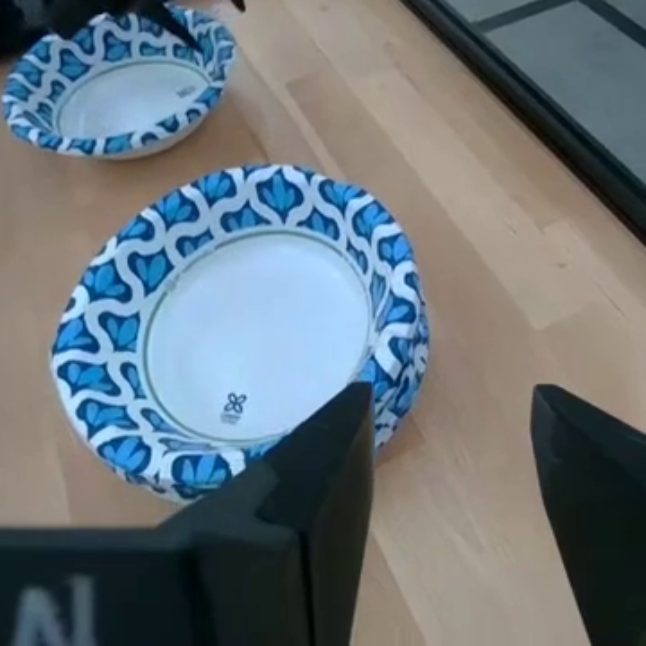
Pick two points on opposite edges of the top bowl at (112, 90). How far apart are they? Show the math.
Real size: about 16.5 cm
Edges: (2, 98), (227, 75)
Apparent size = sqrt((227 - 2)^2 + (98 - 75)^2) = 226 px
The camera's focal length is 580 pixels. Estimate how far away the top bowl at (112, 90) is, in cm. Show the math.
Depth = focal length * real size / apparent size = 580 * 16.5 / 226 = 42.3 cm
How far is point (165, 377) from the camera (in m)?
0.306
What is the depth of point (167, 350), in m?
0.315
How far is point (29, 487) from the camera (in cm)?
31.6
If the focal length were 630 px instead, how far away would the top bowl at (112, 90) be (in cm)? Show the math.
Depth = focal length * real size / apparent size = 630 * 16.5 / 226 = 46.0 cm
